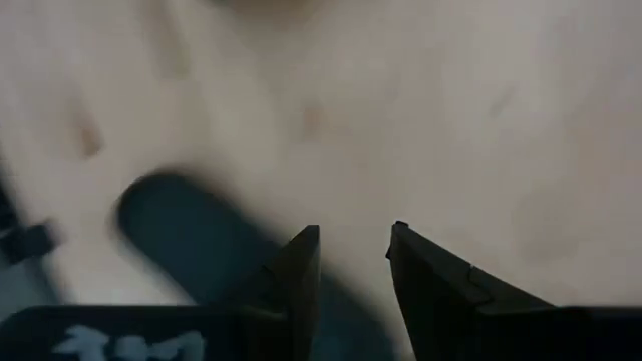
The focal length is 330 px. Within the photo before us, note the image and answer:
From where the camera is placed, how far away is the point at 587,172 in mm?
227

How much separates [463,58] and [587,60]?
8.0 cm

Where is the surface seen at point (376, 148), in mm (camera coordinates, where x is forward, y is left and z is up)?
(237, -40, 24)

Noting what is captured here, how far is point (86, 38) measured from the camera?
0.776 feet

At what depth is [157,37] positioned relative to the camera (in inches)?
9.14

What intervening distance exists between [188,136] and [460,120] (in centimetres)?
20.1

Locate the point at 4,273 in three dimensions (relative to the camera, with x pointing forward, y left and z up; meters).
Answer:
(0.285, 0.280, -0.080)

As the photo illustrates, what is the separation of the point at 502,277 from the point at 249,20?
266mm

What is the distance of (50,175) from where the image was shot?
10.35 inches

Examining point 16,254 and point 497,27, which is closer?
point 497,27

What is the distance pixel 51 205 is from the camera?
268mm

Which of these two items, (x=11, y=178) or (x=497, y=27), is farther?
(x=11, y=178)

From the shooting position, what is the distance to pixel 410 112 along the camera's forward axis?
0.753 ft

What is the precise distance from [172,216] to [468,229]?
0.22 meters

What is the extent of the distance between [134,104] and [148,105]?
11mm

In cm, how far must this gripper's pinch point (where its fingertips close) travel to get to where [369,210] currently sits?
14.0

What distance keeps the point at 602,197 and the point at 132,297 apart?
1.247 ft

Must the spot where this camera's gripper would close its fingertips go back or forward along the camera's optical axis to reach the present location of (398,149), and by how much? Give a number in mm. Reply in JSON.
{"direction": "forward", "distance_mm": 127}

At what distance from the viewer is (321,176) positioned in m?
0.24

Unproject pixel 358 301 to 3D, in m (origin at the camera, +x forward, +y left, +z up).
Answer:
(0.254, -0.028, -0.093)

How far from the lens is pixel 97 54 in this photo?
0.24 metres

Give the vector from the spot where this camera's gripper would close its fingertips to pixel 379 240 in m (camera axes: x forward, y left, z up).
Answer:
(0.142, -0.034, -0.026)

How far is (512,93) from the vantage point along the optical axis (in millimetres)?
221

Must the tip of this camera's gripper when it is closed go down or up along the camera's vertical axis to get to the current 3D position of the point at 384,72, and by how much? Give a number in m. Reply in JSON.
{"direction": "up", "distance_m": 0.095}
